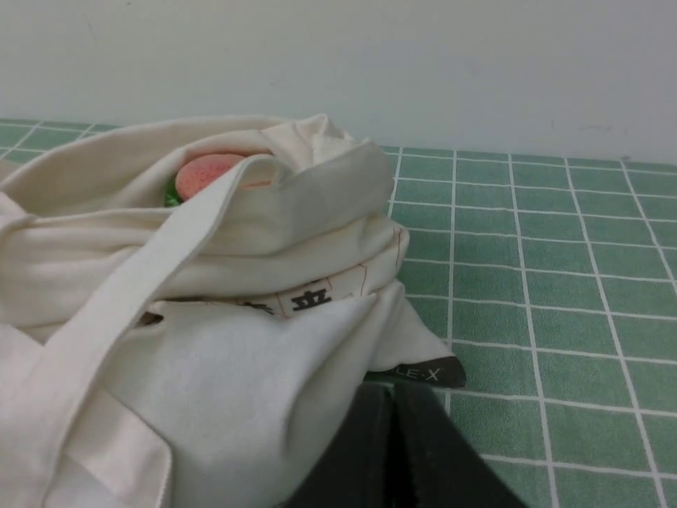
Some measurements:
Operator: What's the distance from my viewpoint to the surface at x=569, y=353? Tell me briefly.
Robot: 33.0 centimetres from the camera.
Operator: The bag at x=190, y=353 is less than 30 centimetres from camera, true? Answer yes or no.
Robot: yes
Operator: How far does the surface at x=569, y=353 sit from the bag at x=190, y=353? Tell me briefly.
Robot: Approximately 20.3 centimetres.
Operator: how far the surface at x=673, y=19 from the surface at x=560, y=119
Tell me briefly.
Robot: About 10.1 centimetres, straight-line.
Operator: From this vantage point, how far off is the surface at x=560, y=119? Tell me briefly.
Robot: Approximately 49.9 centimetres.
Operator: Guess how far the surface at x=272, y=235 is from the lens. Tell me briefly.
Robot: Looks like 25.7 centimetres.
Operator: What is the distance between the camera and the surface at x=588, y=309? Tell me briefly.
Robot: Estimated at 36.0 centimetres.
